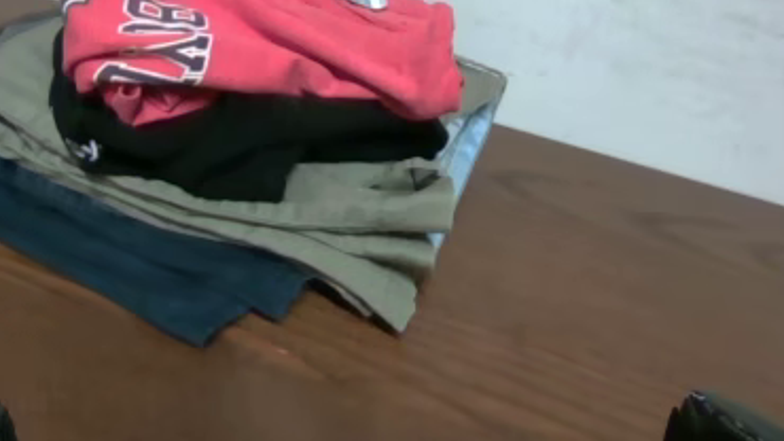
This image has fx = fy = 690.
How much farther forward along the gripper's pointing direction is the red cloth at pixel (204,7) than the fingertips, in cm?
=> 29.1 centimetres
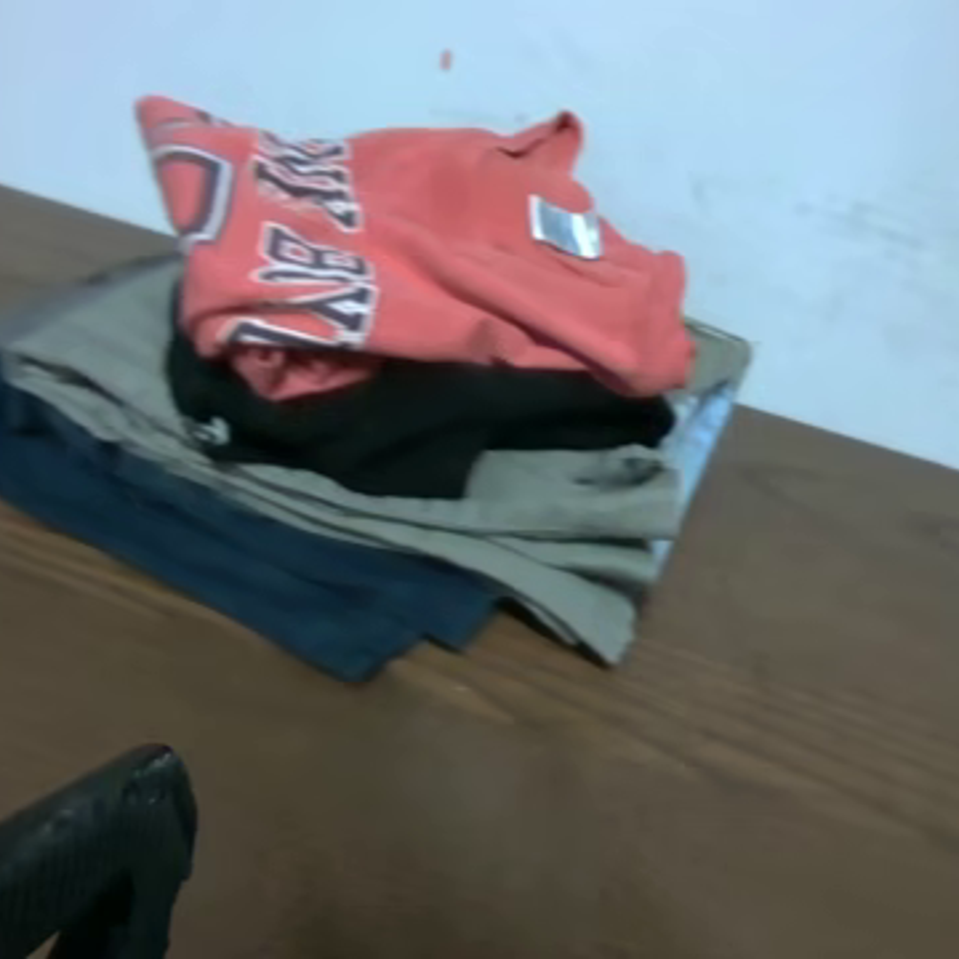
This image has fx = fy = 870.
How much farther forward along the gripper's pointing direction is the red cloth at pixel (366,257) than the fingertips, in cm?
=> 28.3 centimetres
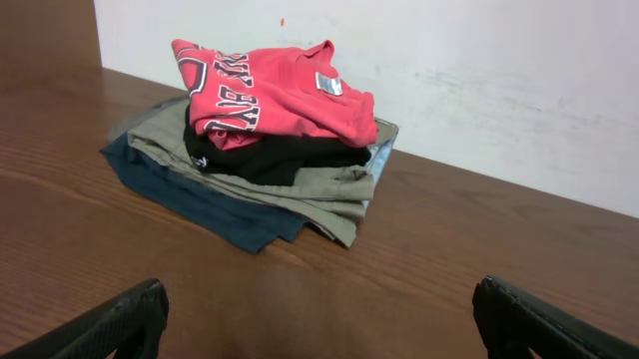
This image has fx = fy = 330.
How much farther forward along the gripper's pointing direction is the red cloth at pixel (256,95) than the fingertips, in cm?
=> 29.0 centimetres
